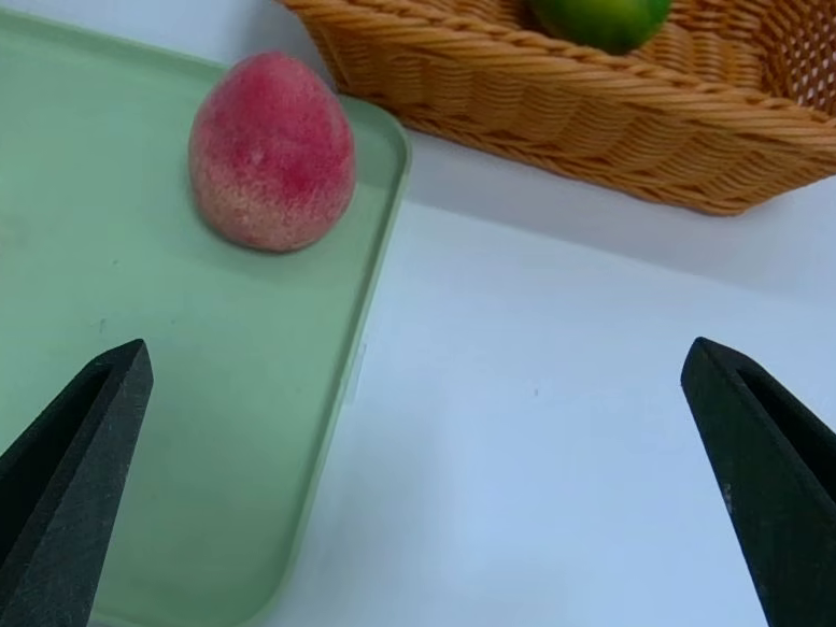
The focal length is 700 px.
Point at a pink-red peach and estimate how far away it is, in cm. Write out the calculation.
Location: (269, 152)
Opposite edges: (264, 53), (277, 251)
Size in pixels = sqrt((277 - 264)^2 + (251 - 53)^2) = 198 px
True size: about 7.6 cm
Distance from the camera = focal length * true size / size in pixels = 700 * 7.6 / 198 = 26.9 cm
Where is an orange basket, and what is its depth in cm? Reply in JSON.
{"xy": [795, 116], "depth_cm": 26.6}
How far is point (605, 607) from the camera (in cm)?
26.8
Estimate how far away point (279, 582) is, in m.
0.256
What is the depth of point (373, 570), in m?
0.266
